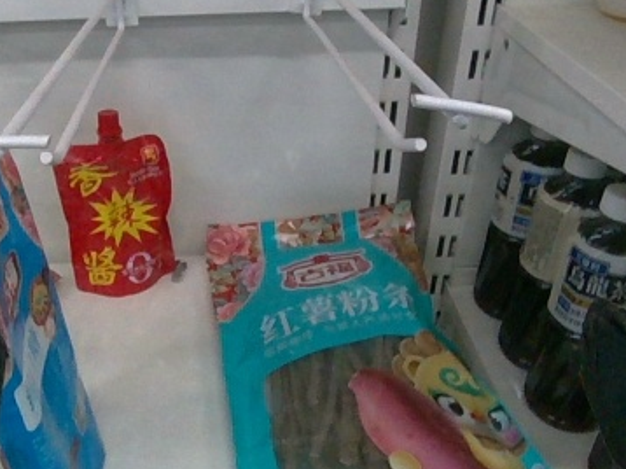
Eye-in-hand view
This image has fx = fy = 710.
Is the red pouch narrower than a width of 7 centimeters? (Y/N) N
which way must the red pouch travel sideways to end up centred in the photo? right
